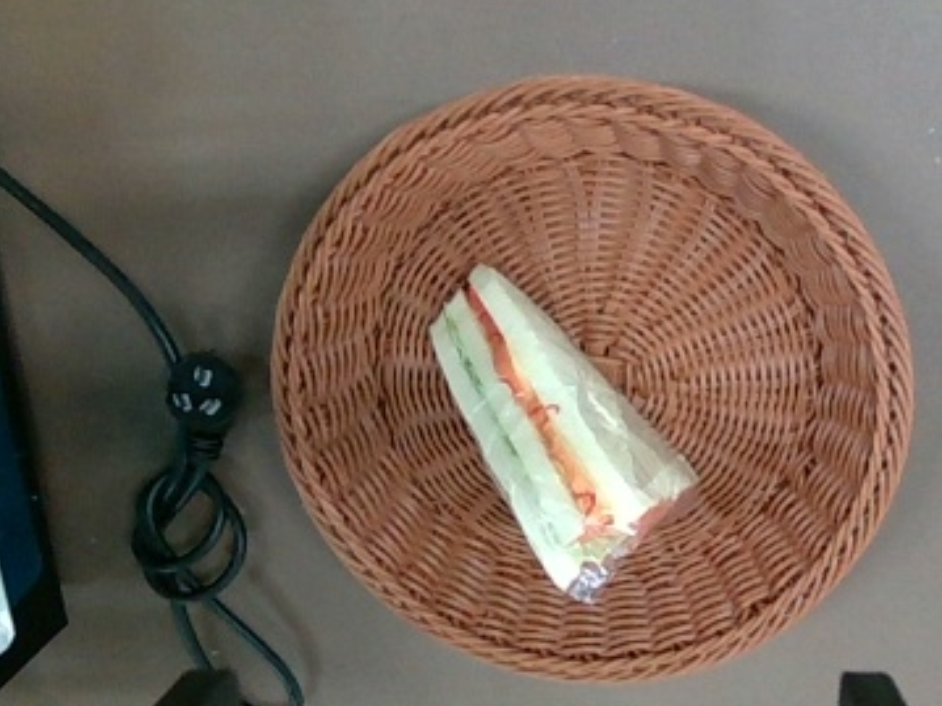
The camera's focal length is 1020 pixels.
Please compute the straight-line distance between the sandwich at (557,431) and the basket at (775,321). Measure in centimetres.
Approx. 12.8 centimetres.
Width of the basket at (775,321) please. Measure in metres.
Approx. 0.293 metres.
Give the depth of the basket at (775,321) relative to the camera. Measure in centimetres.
Approx. 48.9 centimetres.
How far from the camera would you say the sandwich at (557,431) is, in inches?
Approx. 16.8 inches.
